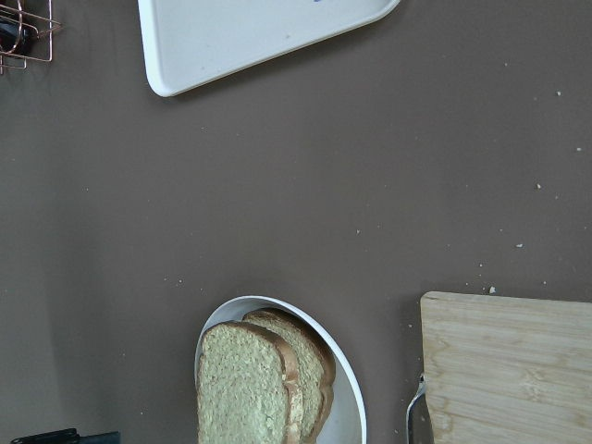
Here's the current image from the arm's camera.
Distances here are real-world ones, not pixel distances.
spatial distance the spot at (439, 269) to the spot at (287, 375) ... 5.9 inches
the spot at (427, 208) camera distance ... 12.6 inches
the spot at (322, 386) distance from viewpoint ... 14.5 inches
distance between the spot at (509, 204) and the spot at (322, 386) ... 8.3 inches
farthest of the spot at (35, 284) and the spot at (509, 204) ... the spot at (35, 284)
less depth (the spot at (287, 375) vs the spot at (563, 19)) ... the spot at (563, 19)
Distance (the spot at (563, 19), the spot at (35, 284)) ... 31.7 inches
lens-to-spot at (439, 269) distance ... 12.5 inches
